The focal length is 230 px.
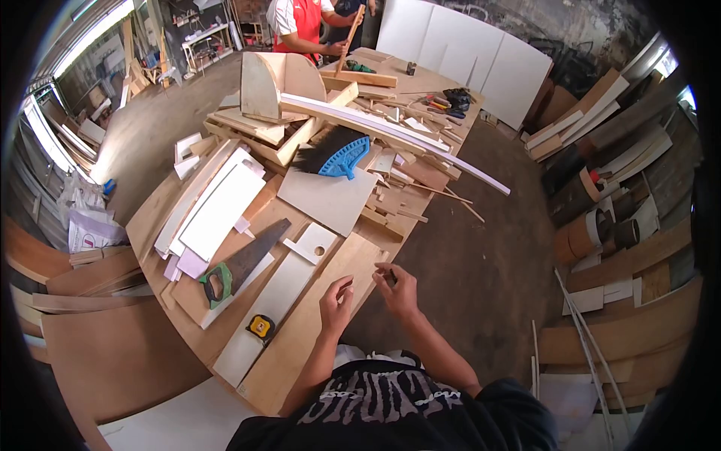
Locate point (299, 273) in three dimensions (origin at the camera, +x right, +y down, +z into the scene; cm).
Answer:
(-20.5, 19.7, 77.8)

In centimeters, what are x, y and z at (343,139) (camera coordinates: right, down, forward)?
(-5.8, -30.7, 87.2)

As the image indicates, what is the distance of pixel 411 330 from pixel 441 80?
181.2cm

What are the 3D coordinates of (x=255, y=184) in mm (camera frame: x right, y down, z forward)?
(-420, -135, 874)

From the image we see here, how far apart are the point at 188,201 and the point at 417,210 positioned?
954mm

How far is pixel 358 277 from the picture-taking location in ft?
2.560

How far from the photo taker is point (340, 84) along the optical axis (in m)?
1.096

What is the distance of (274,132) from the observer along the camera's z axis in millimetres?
889

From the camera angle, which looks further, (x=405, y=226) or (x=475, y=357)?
(x=475, y=357)

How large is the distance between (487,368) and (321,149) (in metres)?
1.688

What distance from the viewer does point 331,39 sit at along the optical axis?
2666mm

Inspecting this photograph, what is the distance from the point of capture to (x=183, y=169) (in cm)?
84.3

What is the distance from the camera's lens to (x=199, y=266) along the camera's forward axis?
68.6 cm

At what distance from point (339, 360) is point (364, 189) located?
22.97 inches

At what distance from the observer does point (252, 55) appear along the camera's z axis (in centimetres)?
70.4

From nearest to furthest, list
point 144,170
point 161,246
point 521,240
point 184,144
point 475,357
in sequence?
point 161,246 → point 184,144 → point 475,357 → point 521,240 → point 144,170

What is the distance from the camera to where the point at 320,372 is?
1.340ft

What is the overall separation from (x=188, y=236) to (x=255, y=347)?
468mm

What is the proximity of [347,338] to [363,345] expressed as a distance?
12.3 cm

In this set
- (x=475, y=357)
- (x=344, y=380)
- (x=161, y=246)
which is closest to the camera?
(x=344, y=380)

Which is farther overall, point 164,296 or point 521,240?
point 521,240

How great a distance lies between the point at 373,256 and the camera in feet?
2.698

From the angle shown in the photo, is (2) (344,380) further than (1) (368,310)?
No
